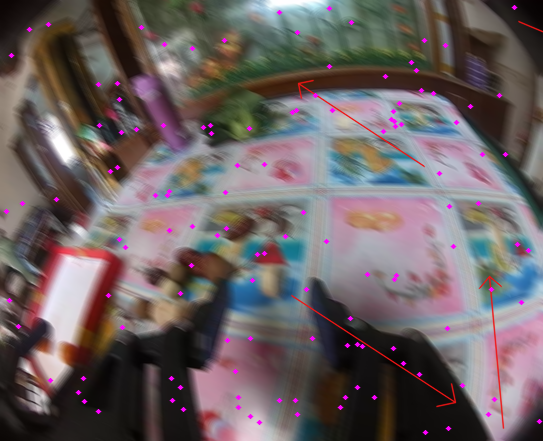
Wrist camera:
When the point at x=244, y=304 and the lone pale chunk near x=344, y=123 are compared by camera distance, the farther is the lone pale chunk near x=344, y=123.
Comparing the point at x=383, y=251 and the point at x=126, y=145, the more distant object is the point at x=126, y=145.
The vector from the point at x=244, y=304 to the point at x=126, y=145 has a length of 1665 mm.
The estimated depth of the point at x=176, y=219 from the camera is 271 mm.
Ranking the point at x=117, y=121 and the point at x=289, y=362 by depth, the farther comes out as the point at x=117, y=121.
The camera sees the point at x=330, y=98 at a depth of 396 mm.
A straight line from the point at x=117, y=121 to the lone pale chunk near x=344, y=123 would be 1818 mm long.
